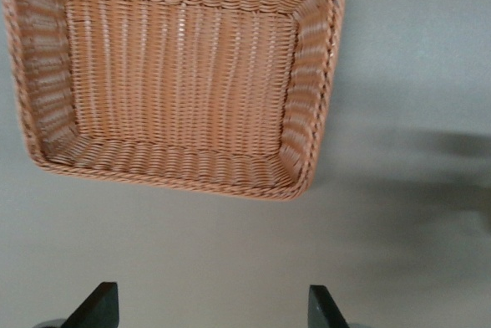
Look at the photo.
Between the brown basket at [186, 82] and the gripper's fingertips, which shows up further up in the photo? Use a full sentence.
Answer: The brown basket at [186, 82] is further up in the photo.
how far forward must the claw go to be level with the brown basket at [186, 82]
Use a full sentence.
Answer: Depth-wise, along the approach, the brown basket lies in front of the fingers by 25.7 centimetres.
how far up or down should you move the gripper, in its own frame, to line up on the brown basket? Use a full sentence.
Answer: Relative to where the jaws point in the wrist view, the brown basket is 16.3 centimetres up.
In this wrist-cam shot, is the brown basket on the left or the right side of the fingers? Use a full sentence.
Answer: The brown basket lies to the gripper's left.
